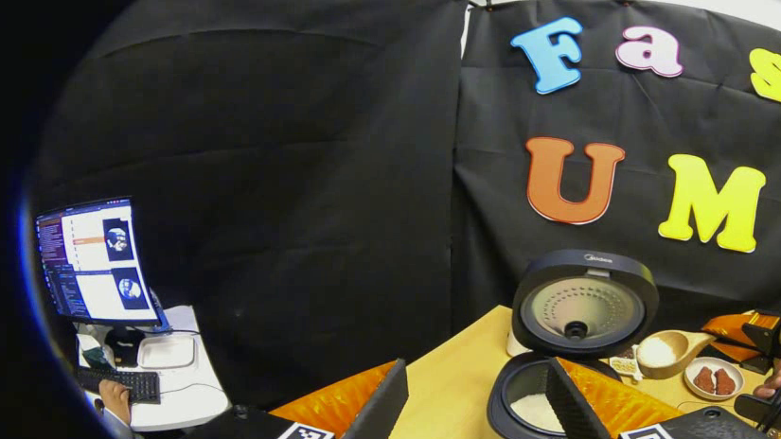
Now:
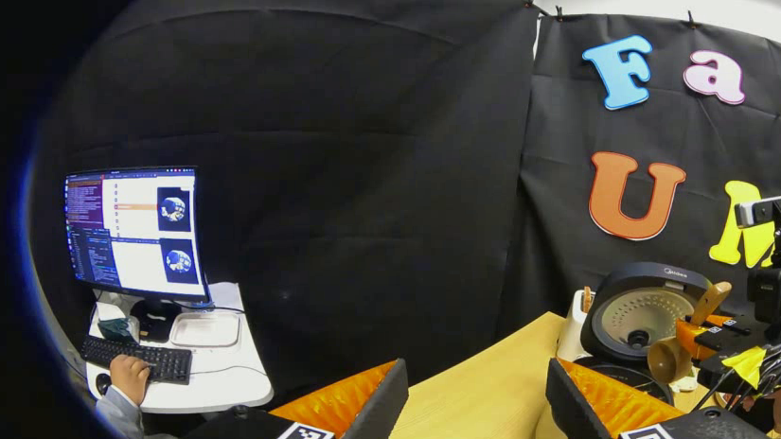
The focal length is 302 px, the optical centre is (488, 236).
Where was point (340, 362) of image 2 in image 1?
[302, 374]
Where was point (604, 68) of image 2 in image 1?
[533, 53]
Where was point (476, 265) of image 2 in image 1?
[421, 264]
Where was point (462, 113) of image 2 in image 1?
[388, 112]
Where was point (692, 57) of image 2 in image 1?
[625, 33]
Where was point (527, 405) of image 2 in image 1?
[476, 405]
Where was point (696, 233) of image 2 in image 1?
[642, 211]
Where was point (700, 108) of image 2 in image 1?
[635, 84]
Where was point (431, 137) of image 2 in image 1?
[357, 140]
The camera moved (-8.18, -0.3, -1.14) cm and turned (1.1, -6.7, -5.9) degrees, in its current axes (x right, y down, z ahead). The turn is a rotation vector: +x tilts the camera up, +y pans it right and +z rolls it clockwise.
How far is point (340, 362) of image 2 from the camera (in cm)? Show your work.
Same point in image 1: (302, 374)
Lens distortion: too large to triangulate
Depth ≈ 80.4 cm
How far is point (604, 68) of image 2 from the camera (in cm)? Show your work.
Same point in image 1: (533, 53)
Lens distortion: too large to triangulate
Depth ≈ 89.8 cm
